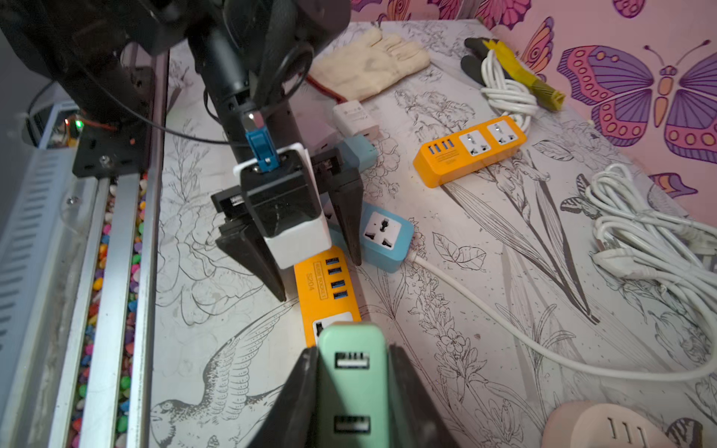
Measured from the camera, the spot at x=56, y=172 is 28.7 centimeters away.
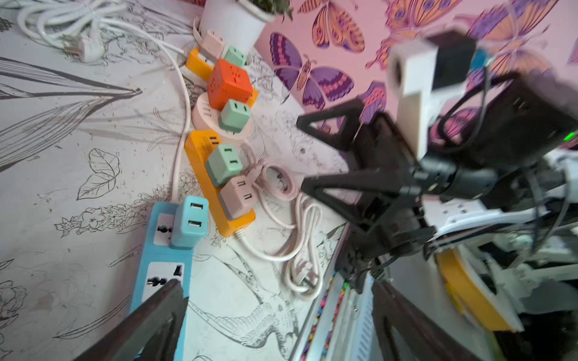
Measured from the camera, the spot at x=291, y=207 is 40.8 centimeters away.
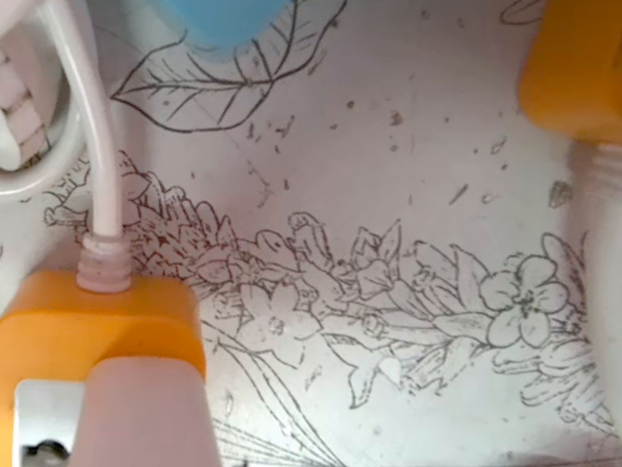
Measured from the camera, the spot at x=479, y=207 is 16.4 centimeters away.
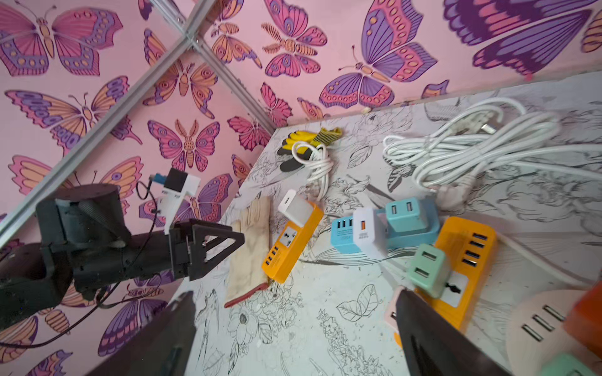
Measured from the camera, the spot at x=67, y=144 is 52.4 centimeters away.
